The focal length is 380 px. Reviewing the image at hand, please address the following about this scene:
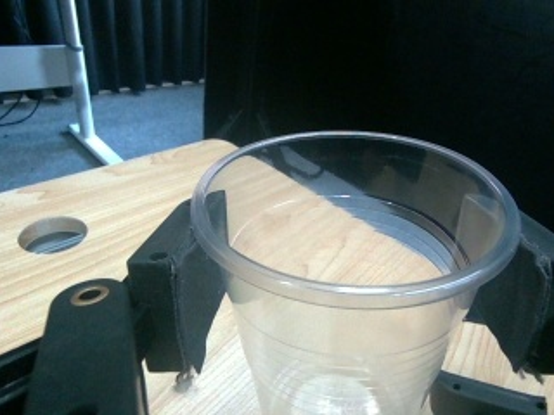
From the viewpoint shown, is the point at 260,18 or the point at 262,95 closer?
the point at 260,18

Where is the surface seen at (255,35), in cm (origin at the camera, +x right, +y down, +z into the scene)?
(-7.0, -57.3, 125.1)

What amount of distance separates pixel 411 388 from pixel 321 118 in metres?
1.31

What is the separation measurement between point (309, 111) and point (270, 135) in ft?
0.63

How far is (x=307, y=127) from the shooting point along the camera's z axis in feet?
4.61

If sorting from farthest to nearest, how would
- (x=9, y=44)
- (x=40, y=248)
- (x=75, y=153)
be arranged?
(x=9, y=44)
(x=75, y=153)
(x=40, y=248)

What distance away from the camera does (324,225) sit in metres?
0.14

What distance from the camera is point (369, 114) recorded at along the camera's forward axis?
1184 mm

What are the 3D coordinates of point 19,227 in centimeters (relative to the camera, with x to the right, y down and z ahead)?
(-21.9, 1.7, 33.6)

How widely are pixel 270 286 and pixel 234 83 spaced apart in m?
1.39

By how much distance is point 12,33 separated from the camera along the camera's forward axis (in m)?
1.72

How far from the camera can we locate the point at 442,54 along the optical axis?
956 millimetres

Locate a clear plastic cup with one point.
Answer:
(348, 260)

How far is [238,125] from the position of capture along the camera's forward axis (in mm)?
1422

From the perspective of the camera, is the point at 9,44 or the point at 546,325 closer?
the point at 546,325

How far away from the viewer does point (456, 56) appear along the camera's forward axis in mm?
932

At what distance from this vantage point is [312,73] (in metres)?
1.30

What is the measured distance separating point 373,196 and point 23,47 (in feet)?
5.45
